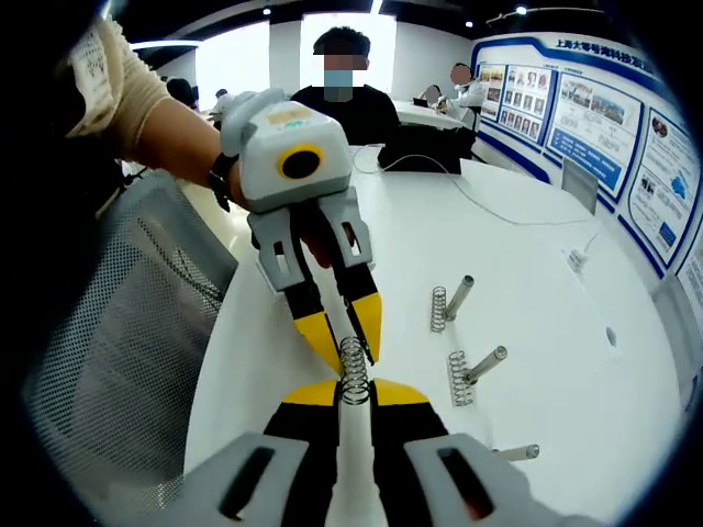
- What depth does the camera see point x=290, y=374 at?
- about 18.5 cm
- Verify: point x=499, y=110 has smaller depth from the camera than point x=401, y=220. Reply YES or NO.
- NO
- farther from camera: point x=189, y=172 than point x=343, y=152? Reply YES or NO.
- YES
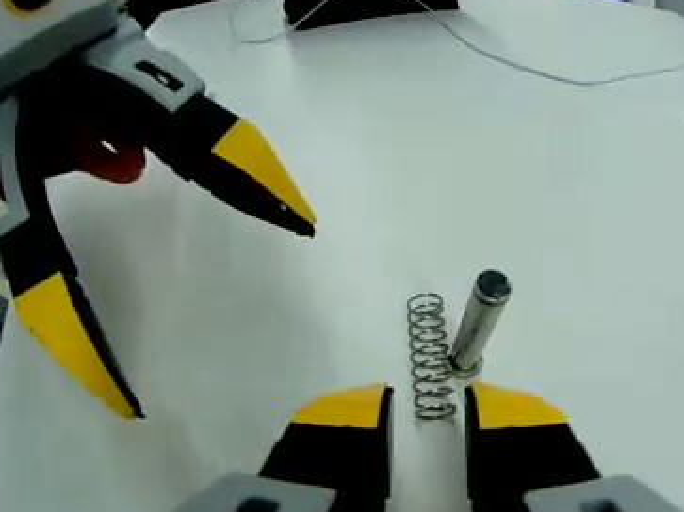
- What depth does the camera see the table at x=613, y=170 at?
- about 22.3 cm
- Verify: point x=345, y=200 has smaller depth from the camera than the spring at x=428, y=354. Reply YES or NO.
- NO
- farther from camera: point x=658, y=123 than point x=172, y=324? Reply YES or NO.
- YES
